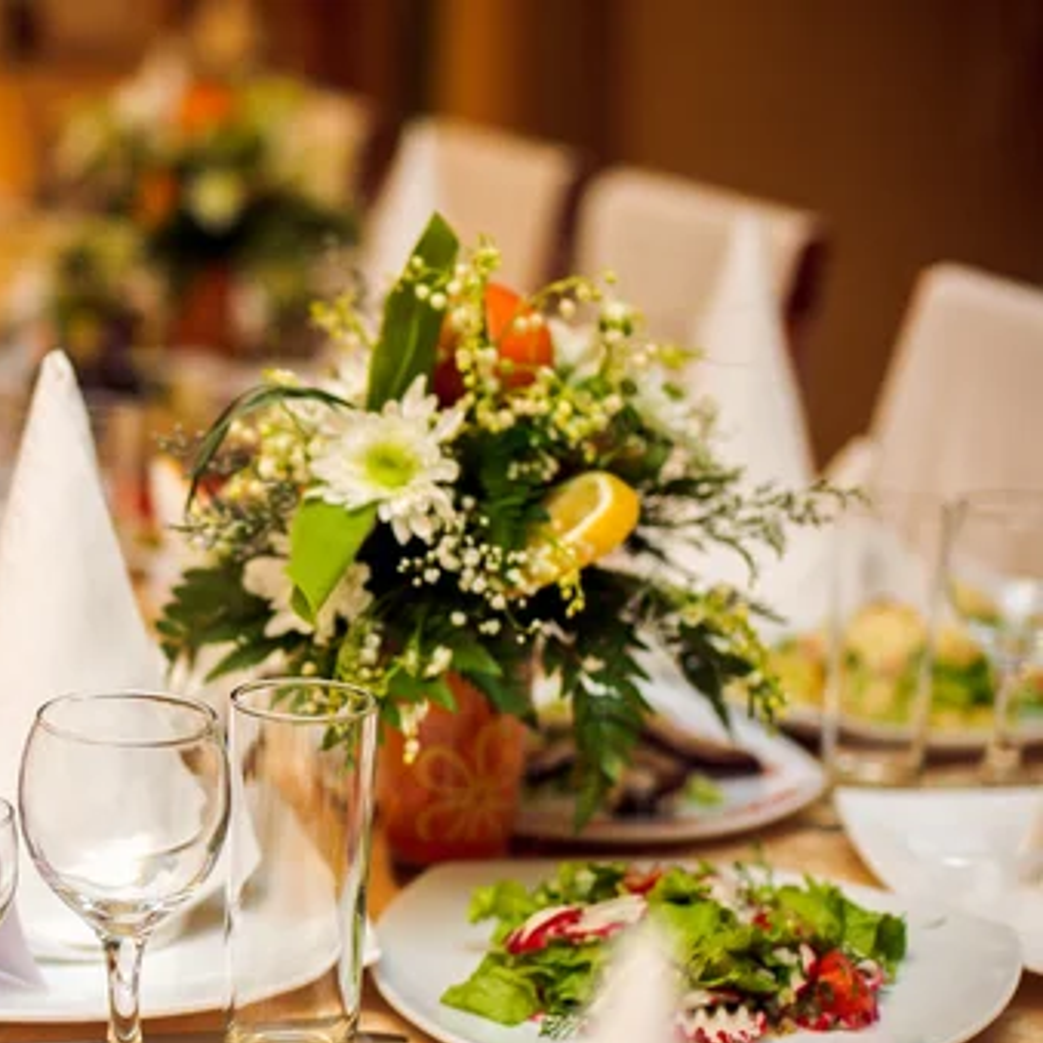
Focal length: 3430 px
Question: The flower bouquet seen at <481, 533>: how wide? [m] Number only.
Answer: 0.26

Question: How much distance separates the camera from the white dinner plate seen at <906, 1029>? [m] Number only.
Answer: 1.31

